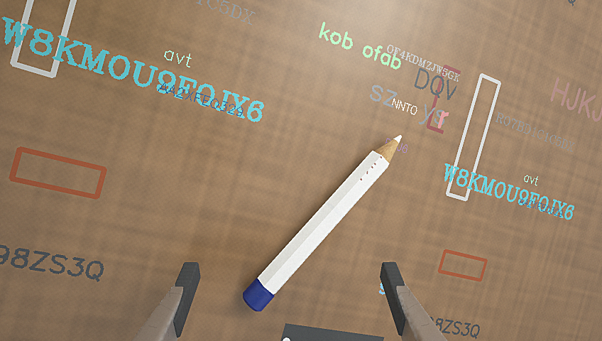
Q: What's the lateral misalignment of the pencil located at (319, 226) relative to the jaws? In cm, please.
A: Centering the tool tip on the pencil located at (319, 226) calls for a sideways translation of 1.1 centimeters right.
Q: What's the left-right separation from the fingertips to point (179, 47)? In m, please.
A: Measured left/right from the fingertips, point (179, 47) sits 0.039 meters left.
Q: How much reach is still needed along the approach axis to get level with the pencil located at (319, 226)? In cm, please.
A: Moving straight along its axis, the tool tip reaches the level of the pencil located at (319, 226) after 1.6 centimeters.
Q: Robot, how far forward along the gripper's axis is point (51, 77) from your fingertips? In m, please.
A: Depth-wise, along the approach, point (51, 77) lies in front of the fingers by 0.024 meters.
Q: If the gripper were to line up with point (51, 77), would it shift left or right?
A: To center on point (51, 77), the arm must translate left.
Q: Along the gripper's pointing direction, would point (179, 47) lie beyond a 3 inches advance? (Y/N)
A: N
